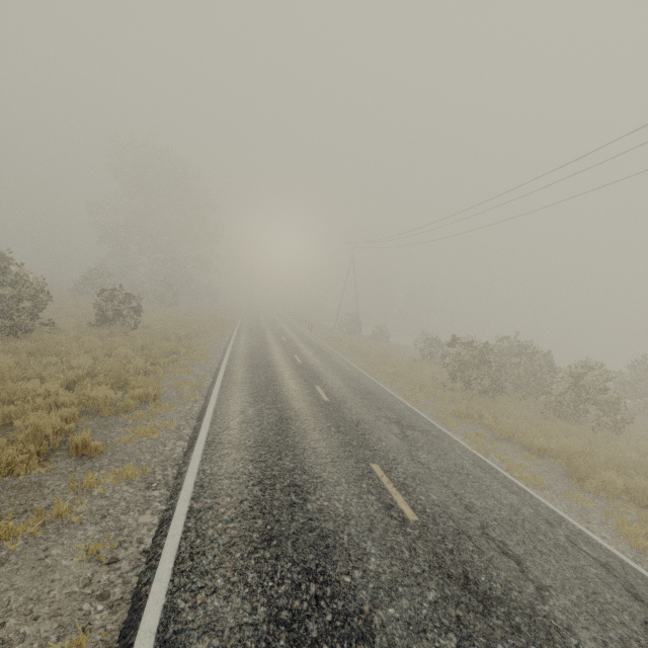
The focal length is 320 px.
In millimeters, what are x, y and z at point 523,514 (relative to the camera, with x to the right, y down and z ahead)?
(3807, 3633, 6168)

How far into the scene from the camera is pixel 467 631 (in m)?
3.53

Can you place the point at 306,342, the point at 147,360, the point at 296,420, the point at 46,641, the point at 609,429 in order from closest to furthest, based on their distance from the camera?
the point at 46,641
the point at 296,420
the point at 147,360
the point at 609,429
the point at 306,342

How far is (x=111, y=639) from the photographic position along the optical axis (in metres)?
3.08

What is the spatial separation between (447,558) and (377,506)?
1.26 meters

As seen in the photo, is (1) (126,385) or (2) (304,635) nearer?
(2) (304,635)

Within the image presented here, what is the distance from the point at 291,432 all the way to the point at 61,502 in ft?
14.6

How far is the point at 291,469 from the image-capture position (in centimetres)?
627

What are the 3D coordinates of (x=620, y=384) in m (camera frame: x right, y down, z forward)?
(16.65, 3.39, 18.22)

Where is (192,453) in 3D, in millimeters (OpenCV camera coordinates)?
(-2604, 2563, 6434)

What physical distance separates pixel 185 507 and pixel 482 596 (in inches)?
164

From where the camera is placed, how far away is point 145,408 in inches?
333

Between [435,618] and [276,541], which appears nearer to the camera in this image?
[435,618]

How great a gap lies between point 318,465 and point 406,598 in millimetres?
2984

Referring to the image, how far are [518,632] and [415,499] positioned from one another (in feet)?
7.73

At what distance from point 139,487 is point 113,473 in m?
0.59

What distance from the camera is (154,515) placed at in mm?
4738

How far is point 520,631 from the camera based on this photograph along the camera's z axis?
364 cm

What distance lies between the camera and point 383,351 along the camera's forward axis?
27.4m

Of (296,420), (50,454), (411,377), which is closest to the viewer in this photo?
(50,454)

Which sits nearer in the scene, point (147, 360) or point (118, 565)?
point (118, 565)
